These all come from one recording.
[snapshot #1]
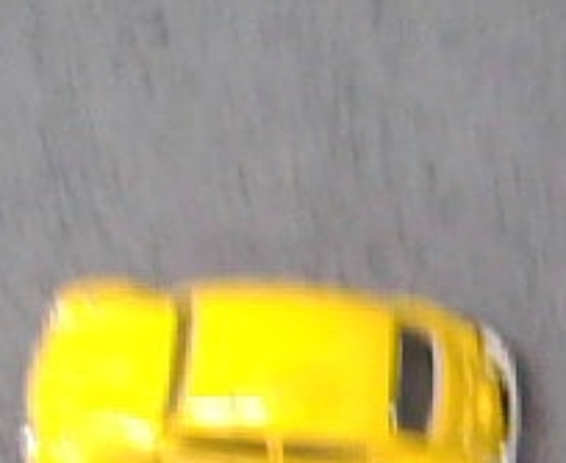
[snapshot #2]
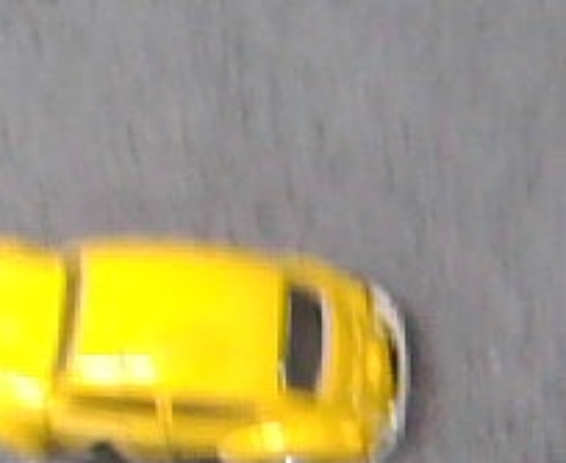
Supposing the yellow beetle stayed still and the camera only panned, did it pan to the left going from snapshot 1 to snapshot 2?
no
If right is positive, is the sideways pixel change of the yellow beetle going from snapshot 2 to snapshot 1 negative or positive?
positive
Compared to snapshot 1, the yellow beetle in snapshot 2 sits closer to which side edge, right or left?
left
